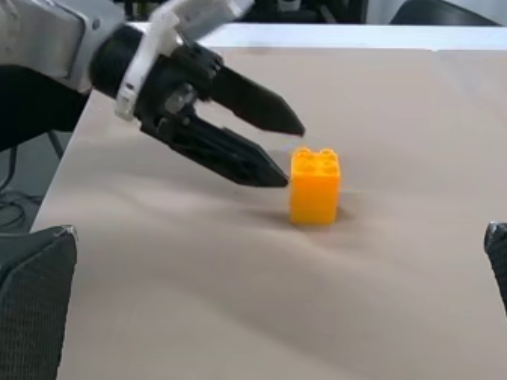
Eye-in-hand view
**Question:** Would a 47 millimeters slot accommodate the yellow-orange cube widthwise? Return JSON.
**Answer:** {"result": true}

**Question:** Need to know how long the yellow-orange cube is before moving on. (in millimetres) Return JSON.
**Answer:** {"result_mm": 44}

